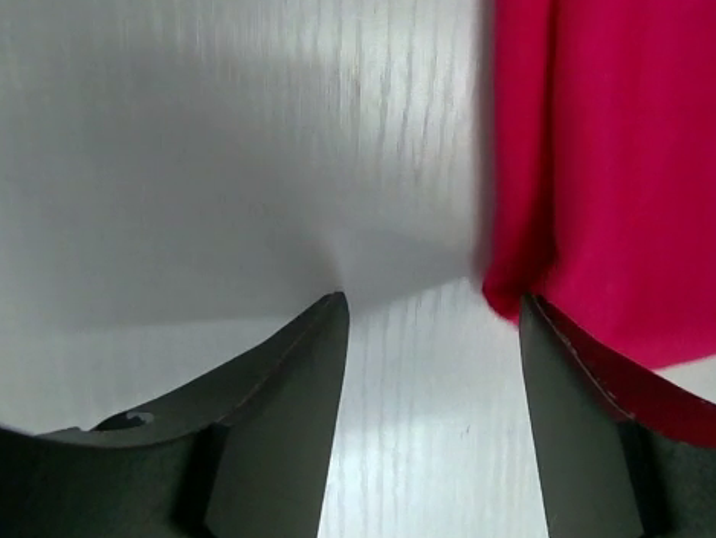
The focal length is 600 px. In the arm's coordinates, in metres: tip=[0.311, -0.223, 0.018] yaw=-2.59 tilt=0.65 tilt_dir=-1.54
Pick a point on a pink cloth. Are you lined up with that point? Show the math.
Pink cloth: at (710, 22)
Spot straight below the gripper: (417, 290)
Error right in the image ≈ 0.079 m
Error up in the image ≈ 0.067 m
Image right, in the arm's axes = (cos(yaw), sin(yaw)) = (cos(-2.59), sin(-2.59)) = (-0.852, -0.524)
Image up, in the arm's axes = (-sin(yaw), cos(yaw)) = (0.524, -0.852)
Move = error right × image right + error up × image up = 0.079 × (-0.852, -0.524) + 0.067 × (0.524, -0.852) = (-0.032, -0.098) m
Goal = tip + move = (0.311, -0.223) + (-0.032, -0.098) = (0.279, -0.321) m
Length of the move = √((-0.032)² + (-0.098)²) = 0.103 m
Lined up (within 0.02 m)? 0.103 ≥ 0.02, so no
